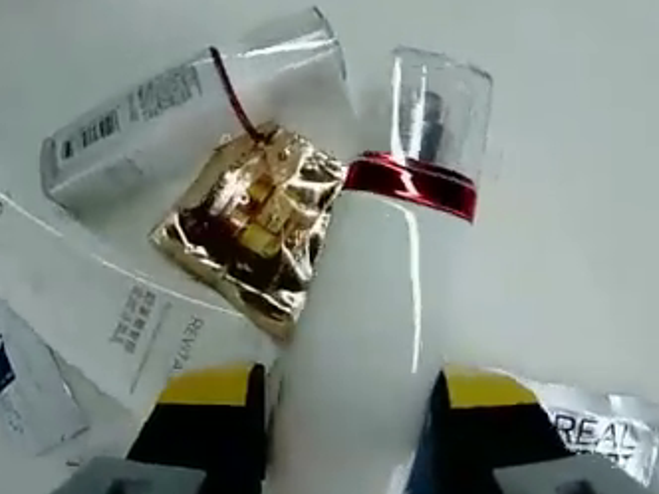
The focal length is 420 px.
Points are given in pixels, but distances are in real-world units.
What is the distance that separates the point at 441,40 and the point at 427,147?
0.073 m

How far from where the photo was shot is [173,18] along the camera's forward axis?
0.165 metres

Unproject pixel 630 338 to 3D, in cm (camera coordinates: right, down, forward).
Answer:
(10.9, 3.9, 12.3)

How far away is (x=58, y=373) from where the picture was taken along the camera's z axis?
14.0cm

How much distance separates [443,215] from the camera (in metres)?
0.102

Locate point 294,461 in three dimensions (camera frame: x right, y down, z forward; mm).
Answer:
(-9, 54, 94)

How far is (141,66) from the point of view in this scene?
162 mm

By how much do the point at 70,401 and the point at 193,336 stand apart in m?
0.072

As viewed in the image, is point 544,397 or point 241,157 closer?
point 544,397

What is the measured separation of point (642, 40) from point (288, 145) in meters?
0.176

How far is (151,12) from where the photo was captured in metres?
0.167

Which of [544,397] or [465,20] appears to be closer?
[544,397]

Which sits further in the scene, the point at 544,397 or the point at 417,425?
the point at 544,397

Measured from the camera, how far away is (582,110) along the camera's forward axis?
0.139 metres

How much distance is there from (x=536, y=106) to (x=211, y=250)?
13.4cm

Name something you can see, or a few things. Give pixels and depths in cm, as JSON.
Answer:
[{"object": "white bottle", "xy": [362, 292], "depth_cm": 9.9}, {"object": "long white tube", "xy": [90, 292], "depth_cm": 12.6}, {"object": "white table", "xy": [616, 4], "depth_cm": 14.6}, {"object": "gold packet", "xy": [245, 219], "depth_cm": 14.2}, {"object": "silver bottle", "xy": [169, 114], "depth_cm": 12.9}]

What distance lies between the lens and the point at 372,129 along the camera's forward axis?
0.146 m

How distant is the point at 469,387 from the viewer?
0.094 meters
